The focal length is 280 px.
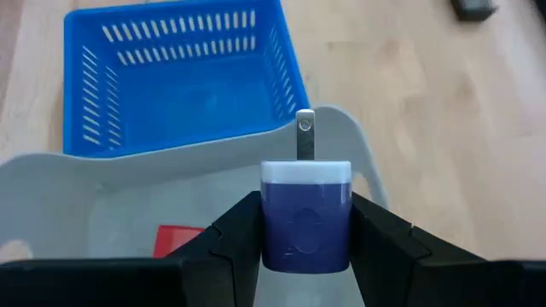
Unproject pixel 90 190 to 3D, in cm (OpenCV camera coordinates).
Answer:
(-12.1, 2.3, 17.9)

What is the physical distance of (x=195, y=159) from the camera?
182 mm

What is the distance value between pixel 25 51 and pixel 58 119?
0.239 ft

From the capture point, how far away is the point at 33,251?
14.4cm

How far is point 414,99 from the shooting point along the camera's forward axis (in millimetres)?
251

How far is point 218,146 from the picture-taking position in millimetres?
172

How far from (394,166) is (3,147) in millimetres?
305

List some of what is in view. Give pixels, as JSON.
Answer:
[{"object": "red block", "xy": [177, 241]}]

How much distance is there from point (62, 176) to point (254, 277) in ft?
0.436

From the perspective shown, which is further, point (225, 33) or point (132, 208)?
point (225, 33)

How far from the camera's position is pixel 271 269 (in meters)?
0.085

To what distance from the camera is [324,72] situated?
0.251m

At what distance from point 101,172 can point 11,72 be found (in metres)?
0.148

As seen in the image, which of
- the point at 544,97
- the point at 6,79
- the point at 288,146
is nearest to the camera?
the point at 288,146

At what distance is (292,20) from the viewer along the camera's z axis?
0.266 m

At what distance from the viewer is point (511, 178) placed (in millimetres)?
236

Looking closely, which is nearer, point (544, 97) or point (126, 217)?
point (126, 217)

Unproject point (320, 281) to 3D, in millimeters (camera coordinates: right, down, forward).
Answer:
(33, 90, 194)
